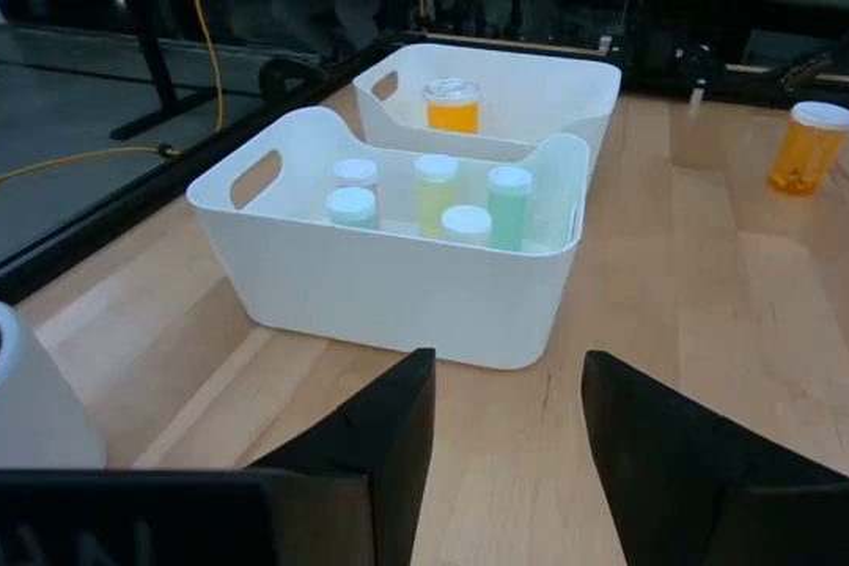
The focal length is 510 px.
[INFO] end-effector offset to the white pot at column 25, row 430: 160 mm to the left / 49 mm down / 48 mm forward
